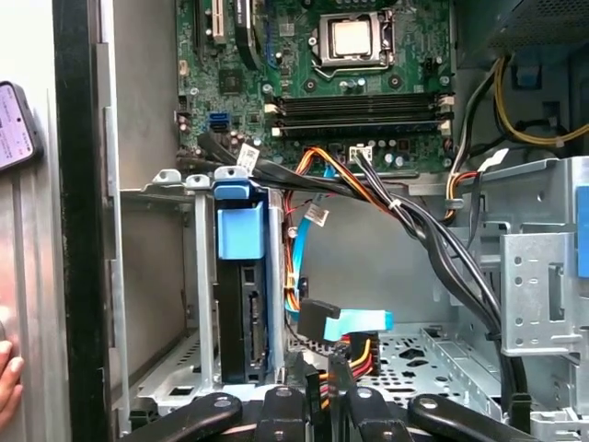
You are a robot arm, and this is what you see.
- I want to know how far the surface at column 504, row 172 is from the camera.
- 22.7cm
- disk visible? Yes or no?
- yes
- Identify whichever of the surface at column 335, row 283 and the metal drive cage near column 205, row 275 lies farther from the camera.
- the surface at column 335, row 283
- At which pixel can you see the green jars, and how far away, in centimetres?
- not in frame
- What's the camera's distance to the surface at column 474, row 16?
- 29.1cm
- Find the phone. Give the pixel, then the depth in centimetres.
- column 14, row 123, 34.2cm
